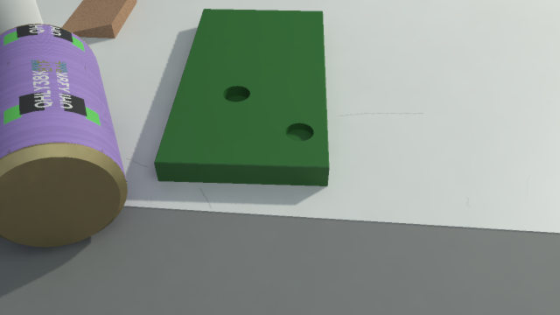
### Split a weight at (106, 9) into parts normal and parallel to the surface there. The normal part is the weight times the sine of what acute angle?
About 76 deg.

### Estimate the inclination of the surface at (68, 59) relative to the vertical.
About 53 deg.

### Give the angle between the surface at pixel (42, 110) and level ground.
About 8 deg.

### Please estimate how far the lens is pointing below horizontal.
About 43 deg.

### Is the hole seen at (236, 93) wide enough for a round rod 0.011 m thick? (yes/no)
Yes.

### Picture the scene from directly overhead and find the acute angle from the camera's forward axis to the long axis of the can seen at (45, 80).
About 21 deg.

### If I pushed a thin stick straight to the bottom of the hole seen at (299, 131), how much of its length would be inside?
About 0.005 m.

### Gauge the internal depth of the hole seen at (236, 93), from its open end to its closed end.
About 0.008 m.

